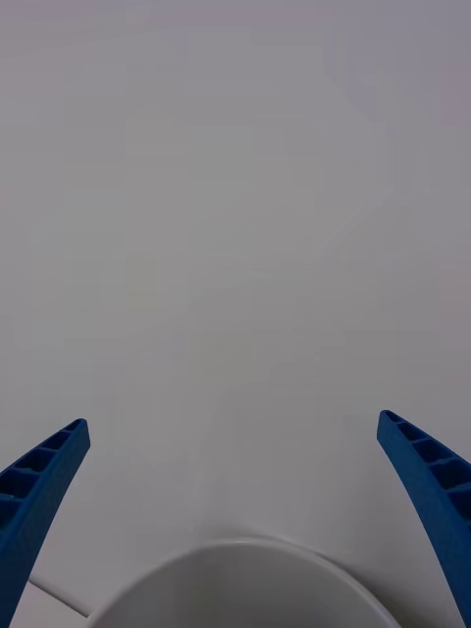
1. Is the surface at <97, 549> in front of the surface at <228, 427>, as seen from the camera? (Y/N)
N
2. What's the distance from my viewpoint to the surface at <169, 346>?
284 mm
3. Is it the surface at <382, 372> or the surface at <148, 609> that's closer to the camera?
the surface at <382, 372>
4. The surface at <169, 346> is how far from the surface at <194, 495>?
127 mm
